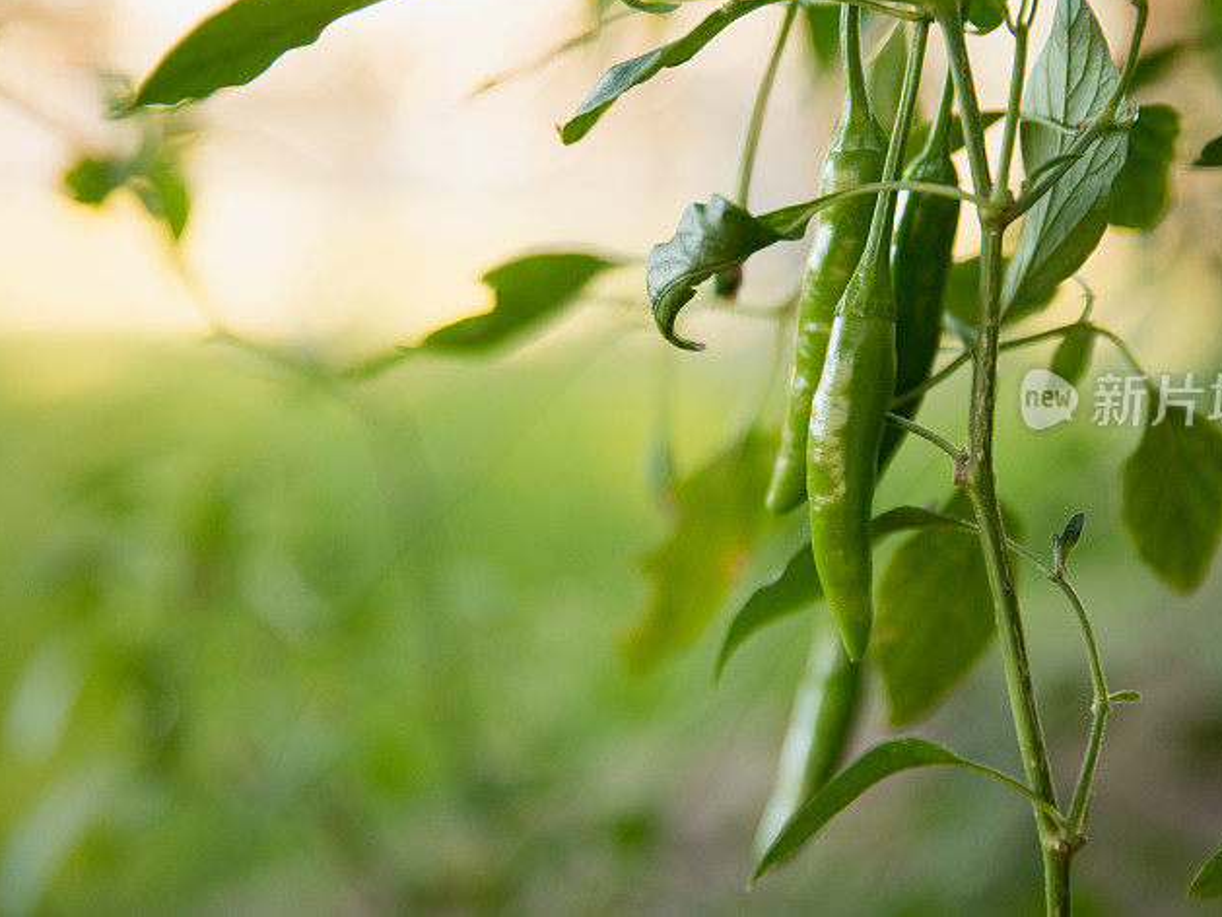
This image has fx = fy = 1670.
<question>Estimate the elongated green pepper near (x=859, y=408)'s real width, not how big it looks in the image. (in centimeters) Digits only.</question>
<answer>1.4</answer>
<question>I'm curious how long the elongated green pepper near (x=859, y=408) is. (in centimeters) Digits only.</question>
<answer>12.2</answer>
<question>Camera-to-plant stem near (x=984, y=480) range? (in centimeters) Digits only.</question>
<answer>33.0</answer>
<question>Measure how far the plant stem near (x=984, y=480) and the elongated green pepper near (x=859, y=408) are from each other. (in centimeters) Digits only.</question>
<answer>3.2</answer>
